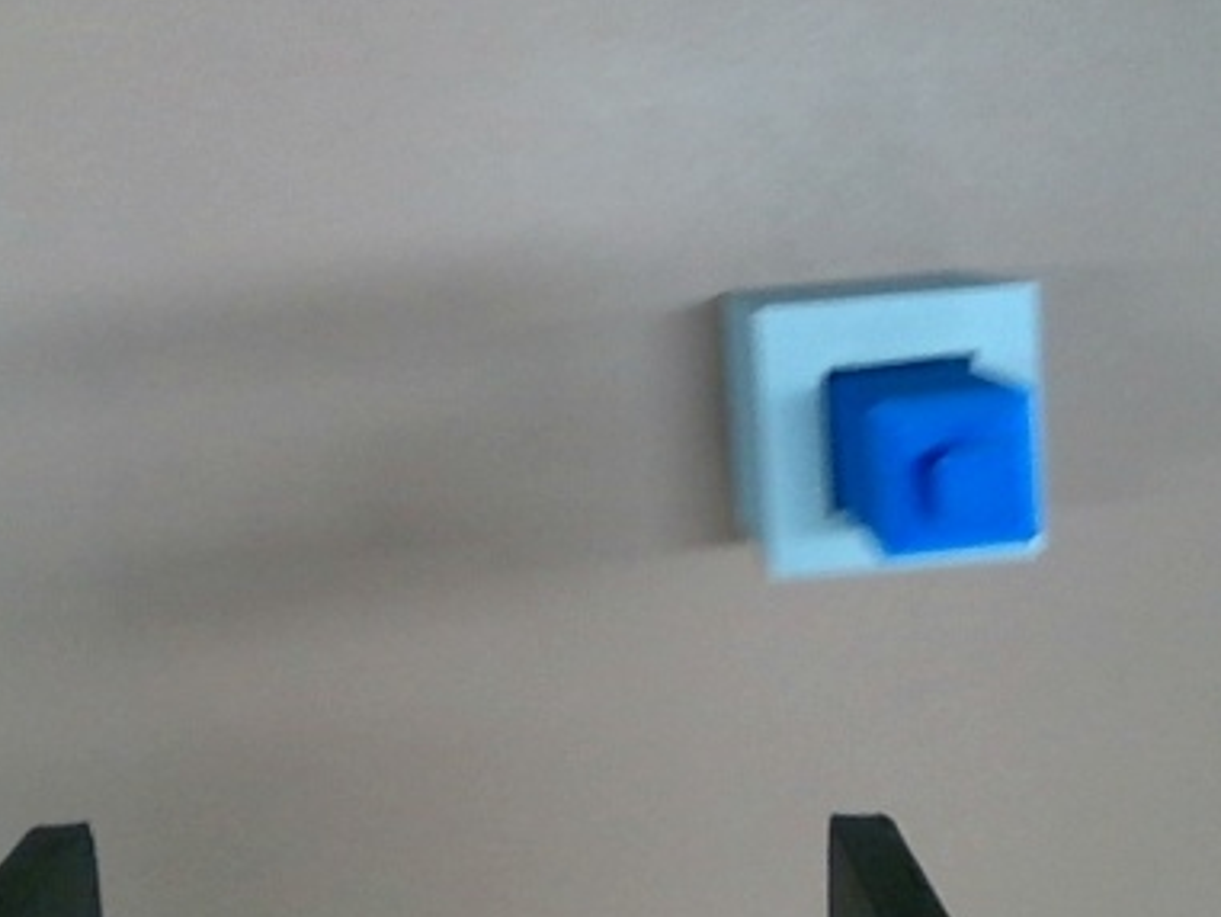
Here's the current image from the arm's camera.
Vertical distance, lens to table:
18.8 inches.
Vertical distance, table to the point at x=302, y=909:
0.0 inches.
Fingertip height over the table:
13.1 inches.
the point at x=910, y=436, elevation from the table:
4.6 inches.
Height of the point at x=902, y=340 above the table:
3.1 inches.
